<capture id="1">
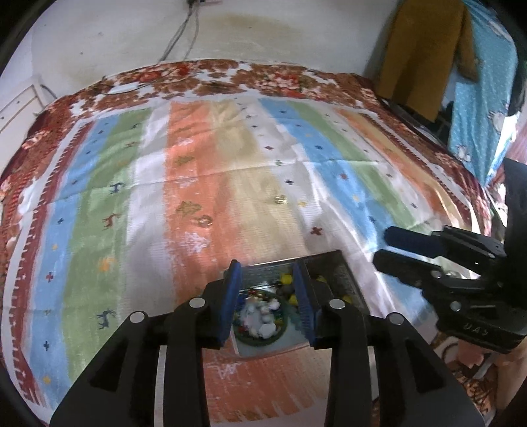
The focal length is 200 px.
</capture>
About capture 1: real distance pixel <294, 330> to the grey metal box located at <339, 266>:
96 millimeters
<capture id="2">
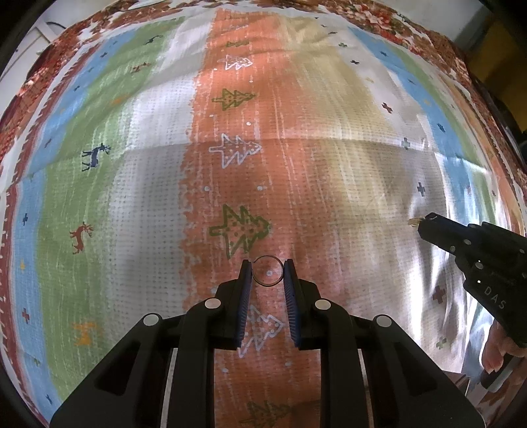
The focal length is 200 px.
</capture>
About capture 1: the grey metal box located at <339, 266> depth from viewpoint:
226 millimeters
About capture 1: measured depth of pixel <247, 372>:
176 millimeters
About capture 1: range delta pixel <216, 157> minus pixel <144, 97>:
-172 millimeters
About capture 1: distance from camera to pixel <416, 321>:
230 millimeters
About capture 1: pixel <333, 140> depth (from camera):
549 millimeters
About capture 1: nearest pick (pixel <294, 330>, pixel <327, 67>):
pixel <294, 330>
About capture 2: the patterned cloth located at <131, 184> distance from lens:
138 millimeters
